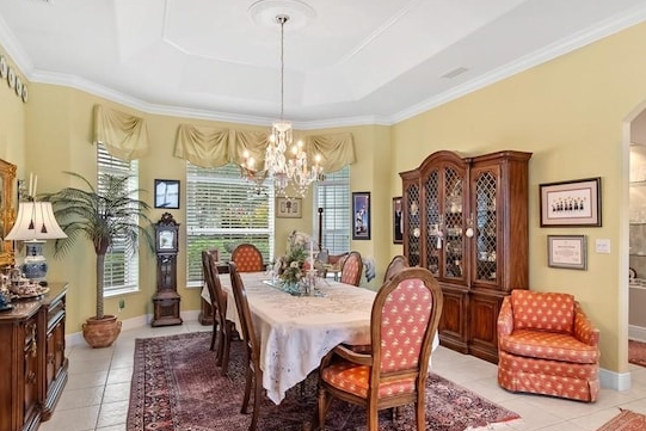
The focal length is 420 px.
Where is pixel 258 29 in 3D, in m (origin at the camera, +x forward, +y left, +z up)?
(4.31, 0.66, 1.90)

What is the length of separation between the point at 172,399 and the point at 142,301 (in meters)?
2.90

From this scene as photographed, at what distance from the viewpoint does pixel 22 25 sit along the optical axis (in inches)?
149

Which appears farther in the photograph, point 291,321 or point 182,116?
point 182,116

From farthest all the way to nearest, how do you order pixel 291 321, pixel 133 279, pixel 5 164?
pixel 133 279
pixel 5 164
pixel 291 321

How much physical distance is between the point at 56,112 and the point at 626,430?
20.2ft

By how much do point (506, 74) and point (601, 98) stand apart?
112 centimetres

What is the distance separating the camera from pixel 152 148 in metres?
5.99

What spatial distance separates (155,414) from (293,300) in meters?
1.27

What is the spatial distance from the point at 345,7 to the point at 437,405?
3493 mm

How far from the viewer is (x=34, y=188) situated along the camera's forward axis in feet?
15.1

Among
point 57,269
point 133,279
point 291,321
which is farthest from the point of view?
point 133,279

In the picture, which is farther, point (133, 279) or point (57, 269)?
point (133, 279)

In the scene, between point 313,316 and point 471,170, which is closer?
point 313,316

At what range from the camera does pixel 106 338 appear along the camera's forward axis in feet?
15.4

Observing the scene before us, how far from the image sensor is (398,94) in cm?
544

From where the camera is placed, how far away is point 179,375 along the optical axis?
3.81 metres

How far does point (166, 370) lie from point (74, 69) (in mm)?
3480

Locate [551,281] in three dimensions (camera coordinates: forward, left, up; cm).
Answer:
(397, -222, -64)

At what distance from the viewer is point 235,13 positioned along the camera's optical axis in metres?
3.99

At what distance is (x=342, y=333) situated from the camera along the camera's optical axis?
2.58 meters

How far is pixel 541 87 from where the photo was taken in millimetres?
4118

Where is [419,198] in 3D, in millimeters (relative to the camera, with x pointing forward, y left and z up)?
(5211, -1223, 208)
